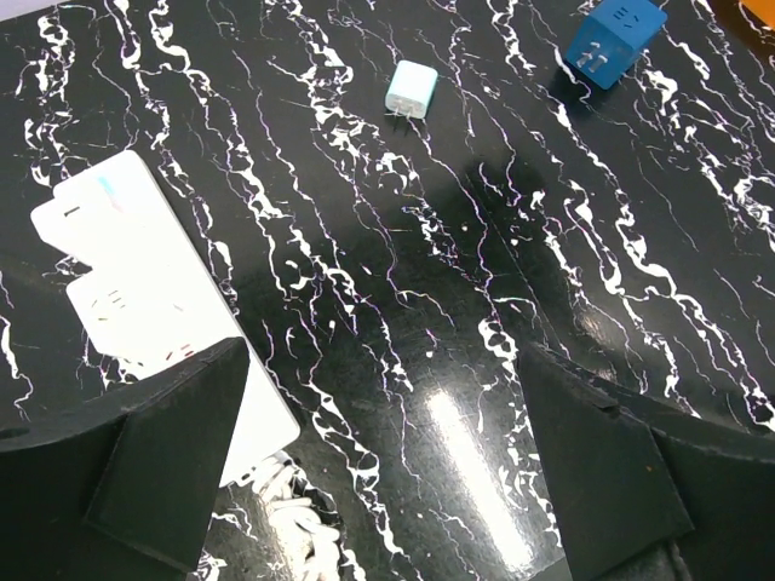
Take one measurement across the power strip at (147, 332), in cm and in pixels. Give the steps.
Physical span: about 9.9 cm
Edges: (109, 355), (218, 291)
Span in the image = sqrt((218 - 109)^2 + (355 - 291)^2) = 126 px
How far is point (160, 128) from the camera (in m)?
0.465
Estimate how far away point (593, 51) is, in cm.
47.7
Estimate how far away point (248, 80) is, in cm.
48.4
